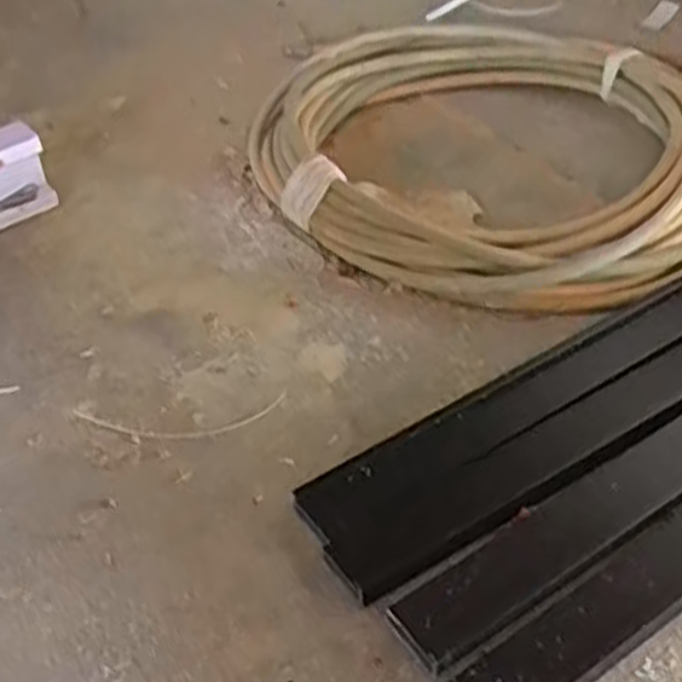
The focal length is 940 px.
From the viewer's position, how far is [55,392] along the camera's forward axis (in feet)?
2.370

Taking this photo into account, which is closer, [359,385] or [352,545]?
[352,545]

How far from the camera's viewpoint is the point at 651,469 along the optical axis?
0.619m

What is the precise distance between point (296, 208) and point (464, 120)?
0.273 m

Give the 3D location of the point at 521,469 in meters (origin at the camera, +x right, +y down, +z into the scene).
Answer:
(0.120, 0.085, 0.623)

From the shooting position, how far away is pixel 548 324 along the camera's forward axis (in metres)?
0.749

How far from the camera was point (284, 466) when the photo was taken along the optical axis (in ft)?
2.137

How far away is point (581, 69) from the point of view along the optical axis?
3.167ft

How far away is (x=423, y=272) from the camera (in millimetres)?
773

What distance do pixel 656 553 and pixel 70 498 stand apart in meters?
0.387

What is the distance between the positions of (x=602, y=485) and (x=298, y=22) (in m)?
0.720

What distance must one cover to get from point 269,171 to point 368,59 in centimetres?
18.6

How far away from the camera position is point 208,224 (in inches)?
33.33

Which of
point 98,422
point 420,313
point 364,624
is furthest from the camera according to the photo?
point 420,313

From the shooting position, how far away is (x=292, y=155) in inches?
34.49

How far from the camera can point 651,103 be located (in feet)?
2.998

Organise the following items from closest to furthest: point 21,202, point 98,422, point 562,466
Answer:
point 562,466 < point 98,422 < point 21,202

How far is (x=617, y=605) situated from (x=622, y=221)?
0.339m

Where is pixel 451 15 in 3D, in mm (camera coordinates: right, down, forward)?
(132, -389, 1142)

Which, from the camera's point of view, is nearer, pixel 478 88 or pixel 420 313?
pixel 420 313

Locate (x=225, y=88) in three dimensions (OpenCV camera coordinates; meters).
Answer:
(-0.121, -0.263, 0.987)

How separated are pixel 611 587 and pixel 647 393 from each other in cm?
16.1
